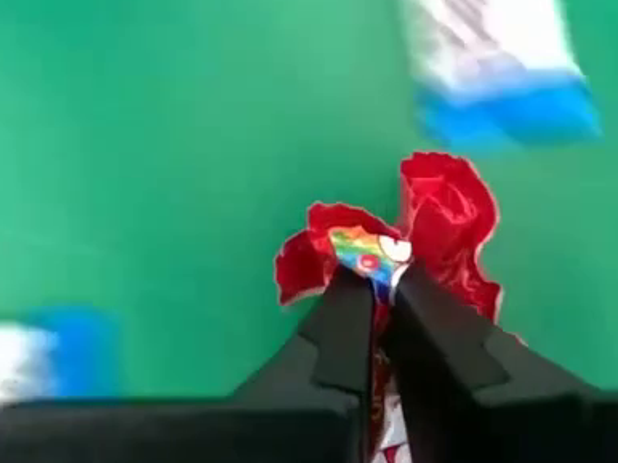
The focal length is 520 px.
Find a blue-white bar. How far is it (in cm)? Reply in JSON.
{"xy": [492, 66], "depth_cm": 11.5}
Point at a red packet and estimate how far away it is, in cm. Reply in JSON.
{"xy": [442, 226], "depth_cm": 10.7}
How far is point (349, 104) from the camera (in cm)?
12.1
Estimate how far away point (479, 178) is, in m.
0.112
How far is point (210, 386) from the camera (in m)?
0.122
